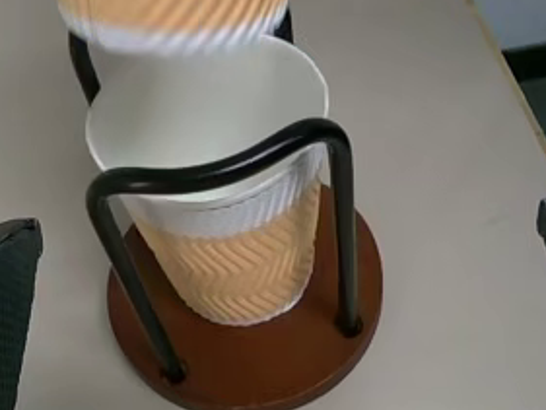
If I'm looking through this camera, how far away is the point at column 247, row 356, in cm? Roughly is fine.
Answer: 27 cm.
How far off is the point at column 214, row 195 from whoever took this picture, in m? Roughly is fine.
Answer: 0.19 m.
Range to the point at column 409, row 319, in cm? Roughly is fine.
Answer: 28 cm.
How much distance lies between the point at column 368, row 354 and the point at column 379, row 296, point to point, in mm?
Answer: 21 mm.
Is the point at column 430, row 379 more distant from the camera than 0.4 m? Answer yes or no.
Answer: No.
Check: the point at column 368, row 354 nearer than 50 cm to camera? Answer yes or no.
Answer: Yes.
